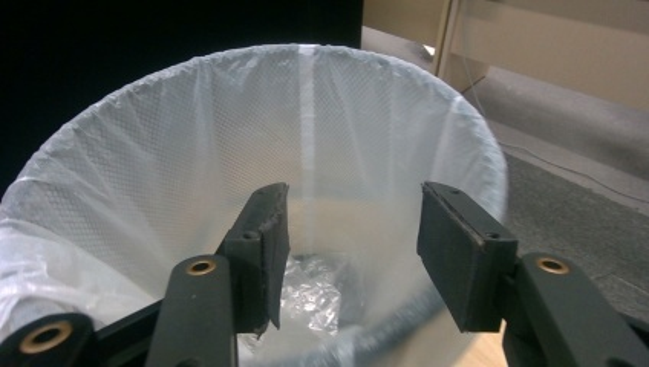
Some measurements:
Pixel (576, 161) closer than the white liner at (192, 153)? No.
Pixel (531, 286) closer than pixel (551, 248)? Yes.
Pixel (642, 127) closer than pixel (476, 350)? No.
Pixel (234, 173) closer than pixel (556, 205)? Yes.
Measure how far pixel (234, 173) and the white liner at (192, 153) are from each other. A straight line from pixel (234, 173) to the white liner at (192, 153) would be 0.040 metres long.
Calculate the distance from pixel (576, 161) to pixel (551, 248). Pixel (551, 248) lies at a distance from pixel (576, 161) of about 0.539 metres.
